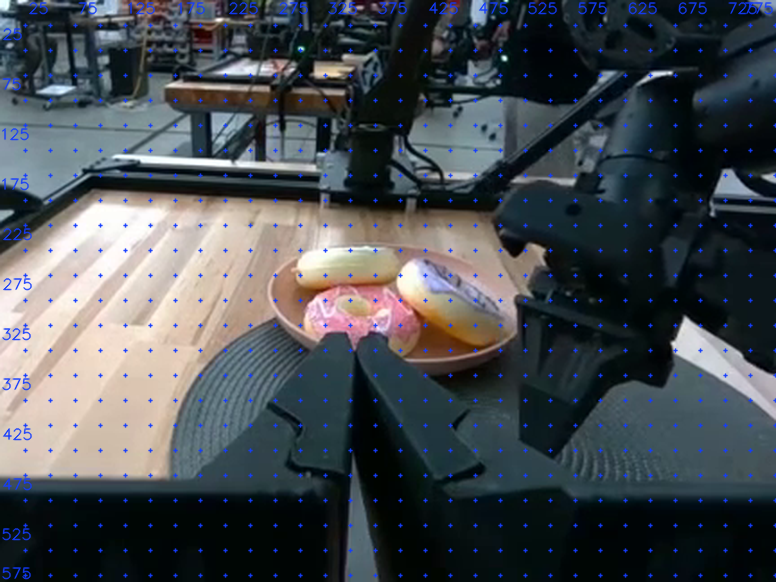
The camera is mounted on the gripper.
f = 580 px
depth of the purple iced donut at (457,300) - 396 mm
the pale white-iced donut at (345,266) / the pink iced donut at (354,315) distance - 59 mm
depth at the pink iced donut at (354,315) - 398 mm
